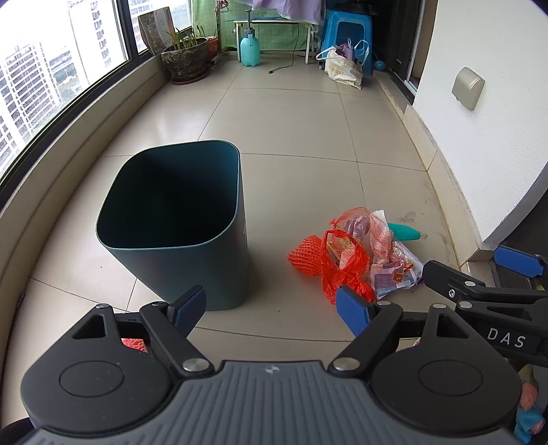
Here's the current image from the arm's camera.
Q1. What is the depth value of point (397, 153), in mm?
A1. 875mm.

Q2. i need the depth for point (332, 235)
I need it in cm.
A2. 55.8cm.

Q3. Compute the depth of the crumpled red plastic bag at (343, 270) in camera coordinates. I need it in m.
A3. 0.527m.

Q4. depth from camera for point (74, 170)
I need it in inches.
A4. 30.8in.

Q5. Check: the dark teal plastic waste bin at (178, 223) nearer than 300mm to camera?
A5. No.

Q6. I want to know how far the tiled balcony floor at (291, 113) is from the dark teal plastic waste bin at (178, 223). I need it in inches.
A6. 29.0in.

